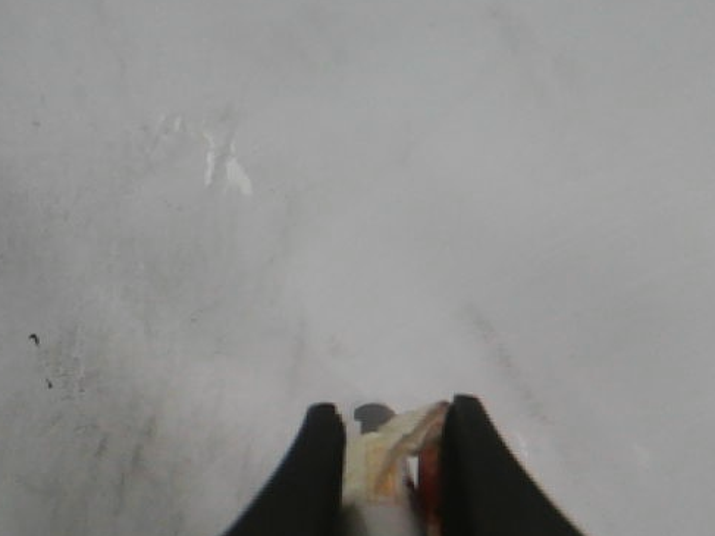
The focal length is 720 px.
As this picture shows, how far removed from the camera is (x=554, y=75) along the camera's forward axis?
0.225m

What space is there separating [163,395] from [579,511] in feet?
0.437

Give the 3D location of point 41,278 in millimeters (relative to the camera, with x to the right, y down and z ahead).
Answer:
(-113, 4, 264)

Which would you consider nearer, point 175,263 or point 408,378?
point 408,378

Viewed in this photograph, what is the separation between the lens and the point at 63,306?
0.259 meters

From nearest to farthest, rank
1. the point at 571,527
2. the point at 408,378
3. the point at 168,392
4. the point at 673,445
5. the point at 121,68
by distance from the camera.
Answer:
the point at 571,527, the point at 673,445, the point at 408,378, the point at 168,392, the point at 121,68

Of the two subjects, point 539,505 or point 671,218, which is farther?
point 671,218

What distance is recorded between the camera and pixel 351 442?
0.338 ft

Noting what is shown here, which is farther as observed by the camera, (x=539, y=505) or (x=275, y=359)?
(x=275, y=359)

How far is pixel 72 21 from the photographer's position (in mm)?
292

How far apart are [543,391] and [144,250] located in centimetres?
14.3

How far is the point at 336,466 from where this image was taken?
3.61 inches

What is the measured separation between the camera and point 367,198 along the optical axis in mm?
235

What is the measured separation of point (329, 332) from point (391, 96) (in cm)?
8.2

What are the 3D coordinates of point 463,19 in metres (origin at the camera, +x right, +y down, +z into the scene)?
(0.035, -0.083, 0.239)

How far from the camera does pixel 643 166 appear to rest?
0.211 meters

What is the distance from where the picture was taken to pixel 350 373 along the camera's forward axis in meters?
0.222

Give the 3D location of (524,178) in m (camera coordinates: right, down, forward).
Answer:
(0.052, -0.028, 0.220)

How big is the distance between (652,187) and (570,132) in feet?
0.097

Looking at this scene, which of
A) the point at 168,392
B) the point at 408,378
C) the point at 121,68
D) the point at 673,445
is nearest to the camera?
the point at 673,445

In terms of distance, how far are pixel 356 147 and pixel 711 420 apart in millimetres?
134

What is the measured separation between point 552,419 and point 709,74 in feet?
0.370

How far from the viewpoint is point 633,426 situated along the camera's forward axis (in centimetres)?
19.6
